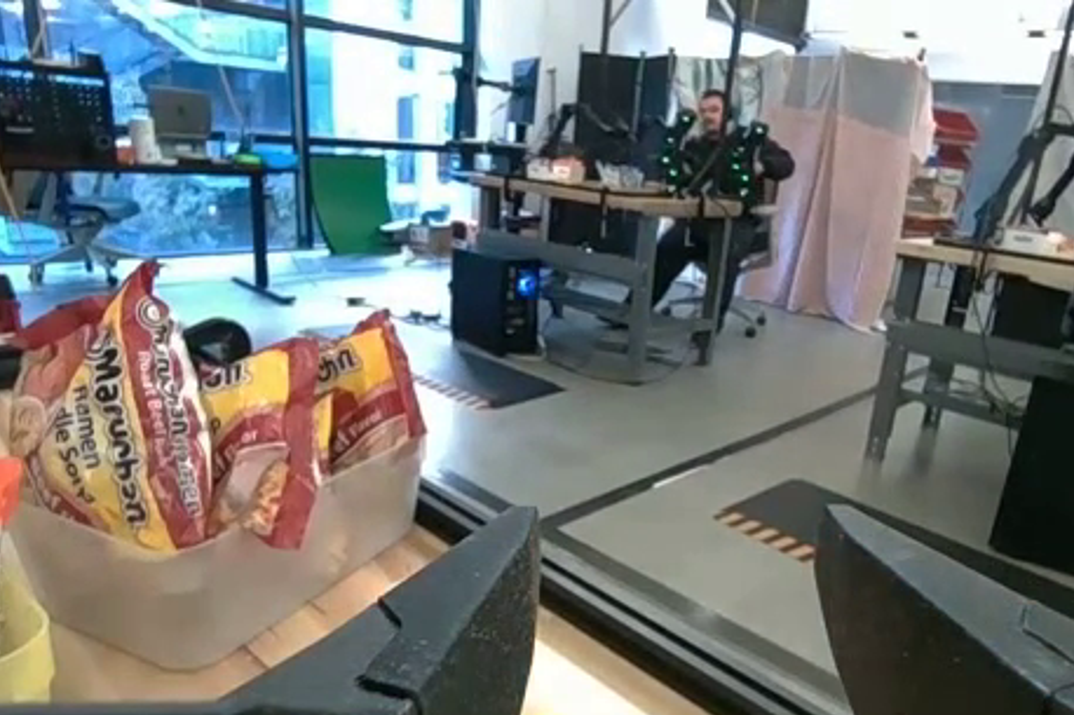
How long do you think the red-and-yellow Maruchan packet at pixel (x=120, y=460) is?
Around 10.7 centimetres, longest side.
The red-and-yellow Maruchan packet at pixel (x=120, y=460): how wide?
Probably around 6.5 centimetres.
